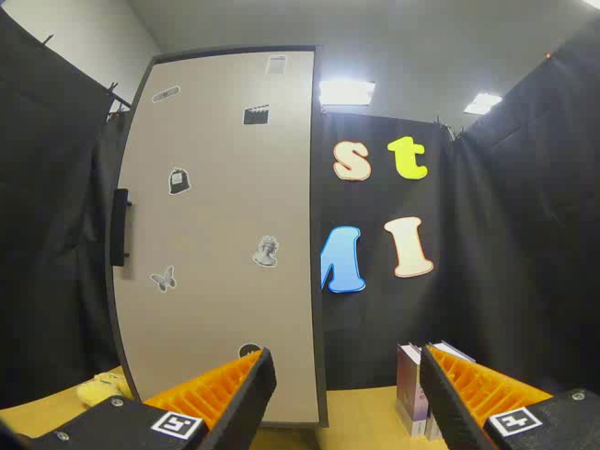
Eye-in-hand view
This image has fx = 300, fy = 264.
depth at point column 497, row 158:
814 millimetres
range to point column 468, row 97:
2561 millimetres
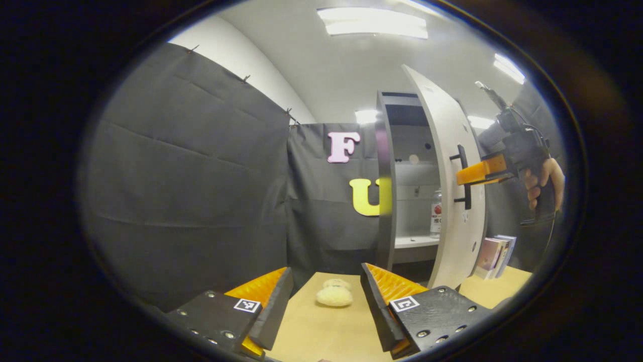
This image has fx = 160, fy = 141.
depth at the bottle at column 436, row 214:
463 millimetres
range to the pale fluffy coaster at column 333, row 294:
473 millimetres
